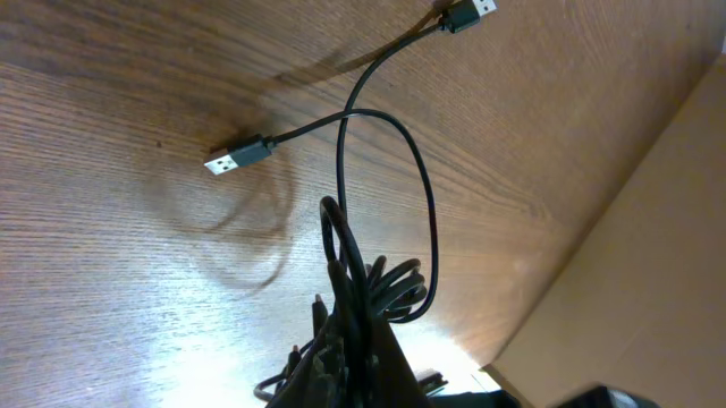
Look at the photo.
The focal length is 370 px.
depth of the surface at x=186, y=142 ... 16.3 cm
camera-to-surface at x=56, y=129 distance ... 13.1 cm
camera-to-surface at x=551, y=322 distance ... 85.7 cm
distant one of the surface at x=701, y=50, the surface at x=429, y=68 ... The surface at x=701, y=50
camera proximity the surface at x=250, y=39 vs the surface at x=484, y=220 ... The surface at x=250, y=39
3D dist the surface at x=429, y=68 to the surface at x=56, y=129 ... 19.3 cm
